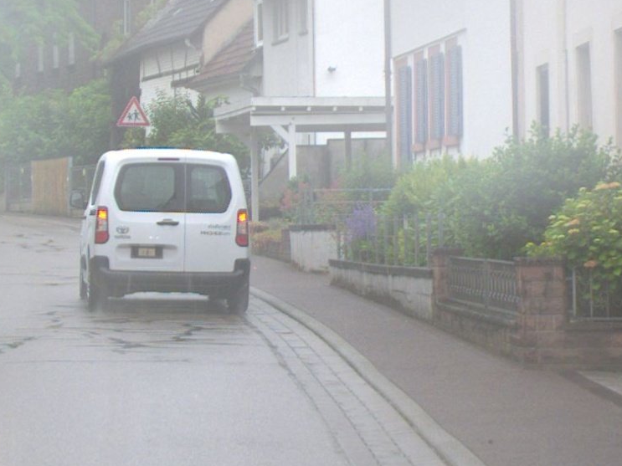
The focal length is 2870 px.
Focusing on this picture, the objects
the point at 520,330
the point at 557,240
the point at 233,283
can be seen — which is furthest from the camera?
the point at 233,283

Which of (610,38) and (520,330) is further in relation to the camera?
(610,38)

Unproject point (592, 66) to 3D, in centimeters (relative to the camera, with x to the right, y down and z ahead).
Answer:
(324, -191, 3318)

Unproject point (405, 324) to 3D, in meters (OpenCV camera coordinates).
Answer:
(0.90, 0.86, 27.44)

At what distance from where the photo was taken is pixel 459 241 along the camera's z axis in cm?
2912

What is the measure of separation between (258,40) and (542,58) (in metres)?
37.8

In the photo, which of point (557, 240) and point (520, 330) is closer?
point (520, 330)

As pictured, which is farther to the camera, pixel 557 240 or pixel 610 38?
pixel 610 38

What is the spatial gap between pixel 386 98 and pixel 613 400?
33683 mm

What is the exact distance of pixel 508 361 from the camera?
73.2 ft

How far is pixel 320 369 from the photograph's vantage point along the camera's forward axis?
73.8ft

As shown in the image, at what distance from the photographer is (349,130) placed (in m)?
62.9

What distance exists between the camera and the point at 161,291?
3074 cm

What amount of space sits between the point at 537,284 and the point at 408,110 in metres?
30.1

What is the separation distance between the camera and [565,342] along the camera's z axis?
2137 cm

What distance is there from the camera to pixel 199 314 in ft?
101

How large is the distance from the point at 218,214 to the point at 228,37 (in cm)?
4582

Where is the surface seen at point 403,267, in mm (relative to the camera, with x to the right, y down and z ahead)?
(1012, 376, 31370)

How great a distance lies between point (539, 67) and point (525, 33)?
6.76m

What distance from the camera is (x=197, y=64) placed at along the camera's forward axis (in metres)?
79.9

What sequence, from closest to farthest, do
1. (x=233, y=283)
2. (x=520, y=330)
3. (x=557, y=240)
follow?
(x=520, y=330)
(x=557, y=240)
(x=233, y=283)

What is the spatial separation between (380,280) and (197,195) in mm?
4410

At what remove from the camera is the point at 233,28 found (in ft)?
250
